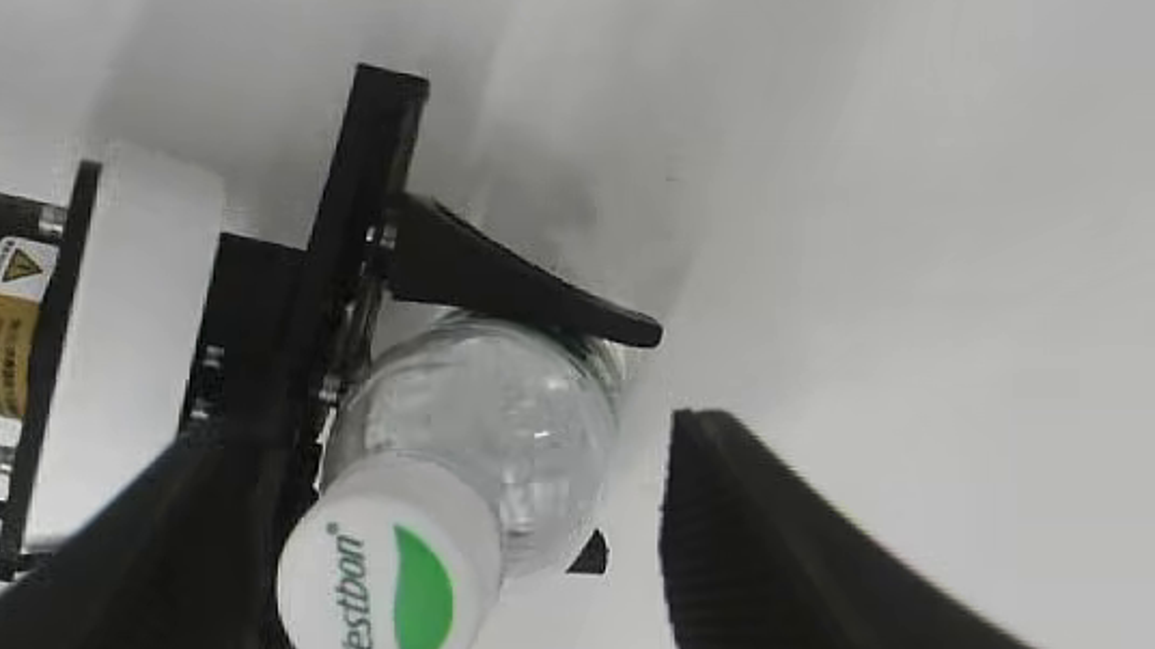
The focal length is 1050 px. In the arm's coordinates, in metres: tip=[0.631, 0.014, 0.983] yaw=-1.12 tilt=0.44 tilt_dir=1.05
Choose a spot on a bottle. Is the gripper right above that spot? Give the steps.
Bottle: at (498, 419)
Where the gripper would land: (586, 346)
Error right in the picture ≈ -0.013 m
Error up in the picture ≈ -0.010 m
Picture right, in the arm's axes = (cos(yaw), sin(yaw)) = (cos(-1.12), sin(-1.12)) = (0.436, -0.900)
Picture up, in the arm's axes = (-sin(yaw), cos(yaw)) = (0.900, 0.436)
Move = error right × picture right + error up × picture up = -0.013 × (0.436, -0.900) + (-0.010) × (0.900, 0.436) = (-0.015, 0.007) m
Target = tip + move = (0.631, 0.014) + (-0.015, 0.007) = (0.616, 0.021) m
Length of the move = √((-0.015)² + 0.007²) = 0.017 m
Lined up (within 0.02 m)? 0.017 < 0.02, so yes
